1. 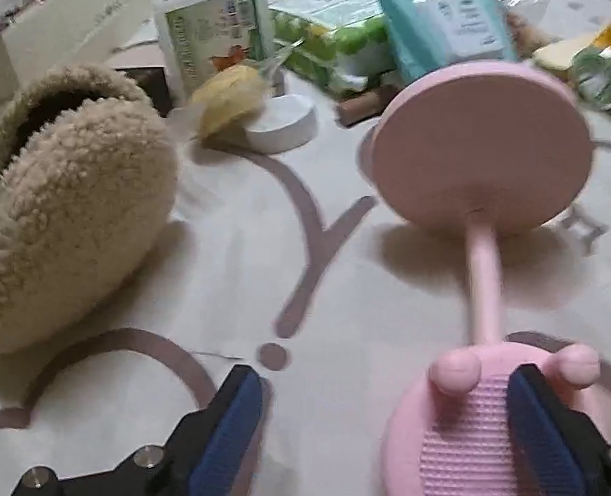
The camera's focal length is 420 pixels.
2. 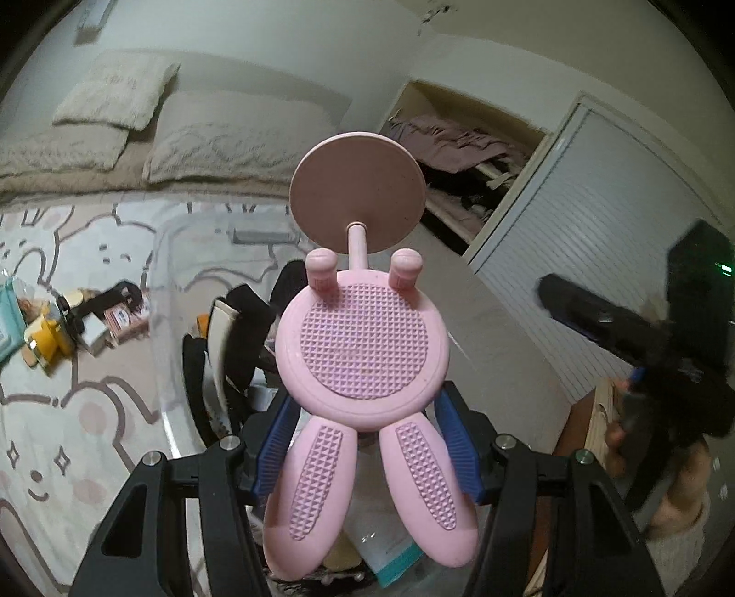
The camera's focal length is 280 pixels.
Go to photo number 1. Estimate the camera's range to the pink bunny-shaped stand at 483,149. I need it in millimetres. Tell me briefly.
Close to 148 millimeters.

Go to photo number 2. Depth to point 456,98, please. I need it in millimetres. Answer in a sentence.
I'd estimate 953 millimeters.

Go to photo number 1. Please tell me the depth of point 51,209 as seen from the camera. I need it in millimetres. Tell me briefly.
Somewhere near 144 millimeters.

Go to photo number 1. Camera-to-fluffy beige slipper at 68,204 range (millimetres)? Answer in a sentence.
I'd estimate 150 millimeters.

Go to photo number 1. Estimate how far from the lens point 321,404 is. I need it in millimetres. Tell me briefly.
155 millimeters, roughly.

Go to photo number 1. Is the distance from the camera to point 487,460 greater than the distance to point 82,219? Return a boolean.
false

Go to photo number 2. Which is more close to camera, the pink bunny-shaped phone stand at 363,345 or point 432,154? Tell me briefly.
The pink bunny-shaped phone stand at 363,345.

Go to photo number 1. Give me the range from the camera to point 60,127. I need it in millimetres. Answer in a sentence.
It's about 145 millimeters away.

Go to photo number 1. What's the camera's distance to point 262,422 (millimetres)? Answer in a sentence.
The depth is 154 millimeters.

